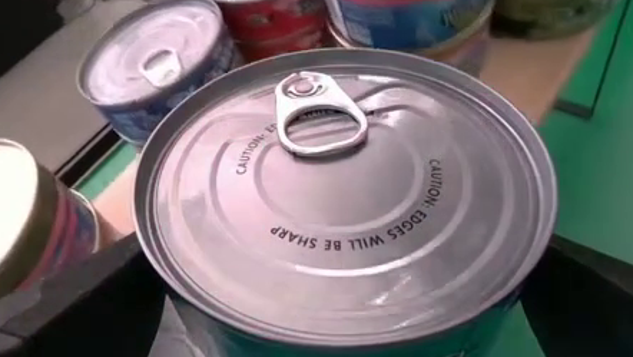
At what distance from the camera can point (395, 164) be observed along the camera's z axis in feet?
0.295

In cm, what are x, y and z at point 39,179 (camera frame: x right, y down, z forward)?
(-10.7, 0.1, 17.5)

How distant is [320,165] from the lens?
0.297 ft

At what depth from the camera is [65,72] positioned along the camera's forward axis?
7.091 ft

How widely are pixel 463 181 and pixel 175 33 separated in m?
0.199

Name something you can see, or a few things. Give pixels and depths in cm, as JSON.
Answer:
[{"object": "silver-lidded tin", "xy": [341, 188], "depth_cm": 8.7}]

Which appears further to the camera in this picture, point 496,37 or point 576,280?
point 496,37

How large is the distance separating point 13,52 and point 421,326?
2.857m

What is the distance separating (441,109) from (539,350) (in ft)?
0.888

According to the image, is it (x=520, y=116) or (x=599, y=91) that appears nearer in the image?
(x=520, y=116)

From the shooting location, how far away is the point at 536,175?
0.087 metres

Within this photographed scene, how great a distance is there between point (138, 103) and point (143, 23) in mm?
60

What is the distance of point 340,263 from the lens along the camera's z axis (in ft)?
0.258

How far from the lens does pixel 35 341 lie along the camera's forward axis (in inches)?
2.35

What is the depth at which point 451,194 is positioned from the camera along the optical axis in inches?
3.35

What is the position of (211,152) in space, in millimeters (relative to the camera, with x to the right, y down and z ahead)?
(-22, -5, 95)

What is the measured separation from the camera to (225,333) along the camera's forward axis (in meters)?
0.075

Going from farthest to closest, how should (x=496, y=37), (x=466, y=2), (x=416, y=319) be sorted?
(x=496, y=37) > (x=466, y=2) > (x=416, y=319)
